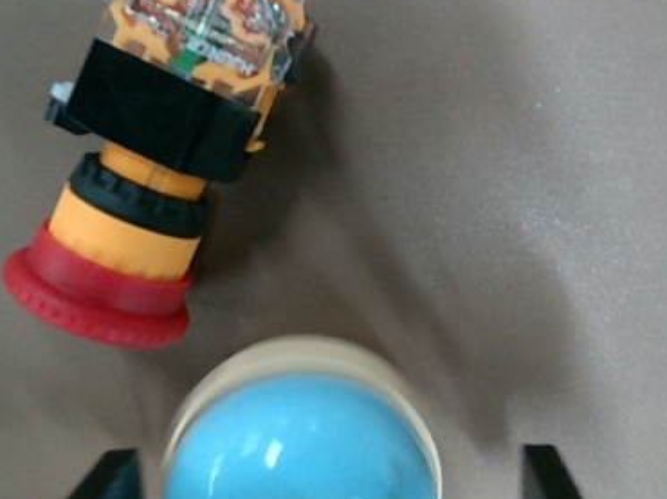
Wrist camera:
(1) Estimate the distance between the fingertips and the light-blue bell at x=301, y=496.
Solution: 32 mm
